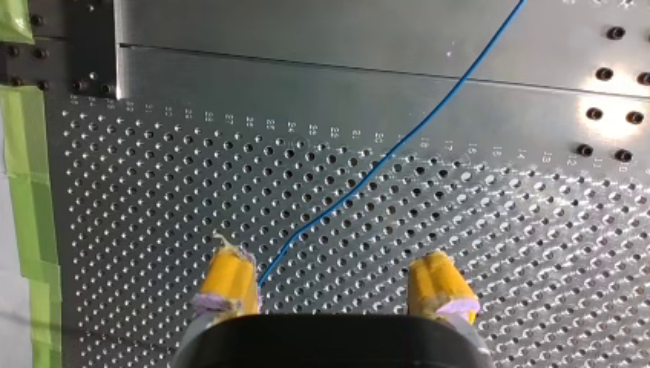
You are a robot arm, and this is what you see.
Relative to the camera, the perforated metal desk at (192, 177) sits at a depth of 0.45m.
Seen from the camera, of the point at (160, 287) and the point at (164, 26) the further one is the point at (160, 287).
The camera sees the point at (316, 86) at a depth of 0.40m.
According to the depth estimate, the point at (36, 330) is 0.55m from the camera.
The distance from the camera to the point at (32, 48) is 0.44m.
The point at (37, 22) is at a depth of 0.44m.
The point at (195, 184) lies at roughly 0.45m from the camera.
